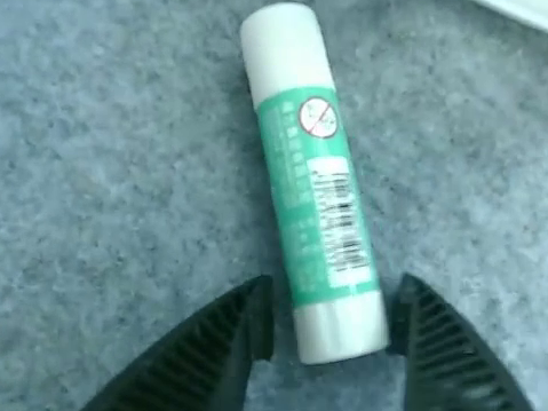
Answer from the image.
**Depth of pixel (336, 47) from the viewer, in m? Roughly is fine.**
Estimated at 0.14 metres.

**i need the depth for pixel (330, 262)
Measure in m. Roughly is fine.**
Depth: 0.11 metres.

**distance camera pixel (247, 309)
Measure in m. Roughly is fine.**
The depth is 0.11 metres.

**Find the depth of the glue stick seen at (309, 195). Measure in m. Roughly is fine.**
The depth is 0.12 metres.

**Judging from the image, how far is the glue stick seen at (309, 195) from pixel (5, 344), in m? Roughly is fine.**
Close to 0.08 metres.

